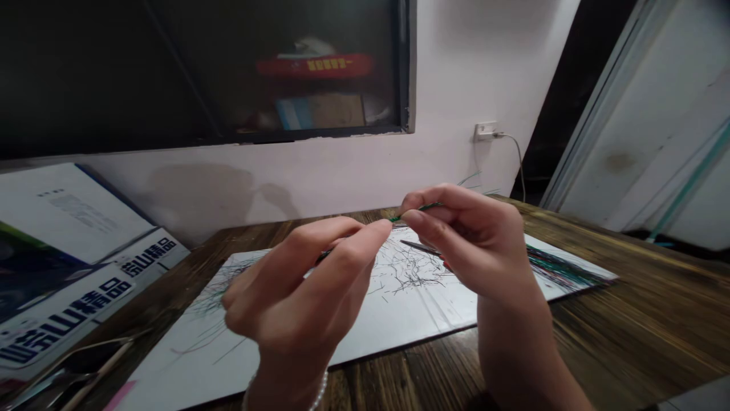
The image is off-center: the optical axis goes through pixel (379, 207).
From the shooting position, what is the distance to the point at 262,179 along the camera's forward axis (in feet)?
2.06

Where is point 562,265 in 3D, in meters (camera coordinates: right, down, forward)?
(0.381, 0.160, 0.374)

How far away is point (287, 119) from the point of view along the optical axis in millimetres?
598

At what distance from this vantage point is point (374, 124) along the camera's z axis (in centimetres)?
64.9

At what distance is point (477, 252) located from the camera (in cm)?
9.6

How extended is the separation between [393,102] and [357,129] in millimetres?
175

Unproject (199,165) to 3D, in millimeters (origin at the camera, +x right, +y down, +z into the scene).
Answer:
(-592, -187, 595)

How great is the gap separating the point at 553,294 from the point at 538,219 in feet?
1.27

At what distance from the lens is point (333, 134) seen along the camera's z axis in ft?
2.05

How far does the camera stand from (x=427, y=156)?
712 mm

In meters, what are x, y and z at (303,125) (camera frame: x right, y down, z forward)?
(-0.253, -0.369, 0.610)

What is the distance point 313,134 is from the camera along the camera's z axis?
0.62m

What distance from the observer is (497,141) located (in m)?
0.72

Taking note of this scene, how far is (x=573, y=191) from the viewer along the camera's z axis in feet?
4.45

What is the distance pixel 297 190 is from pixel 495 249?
691mm

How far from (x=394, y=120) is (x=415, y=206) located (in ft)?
2.27
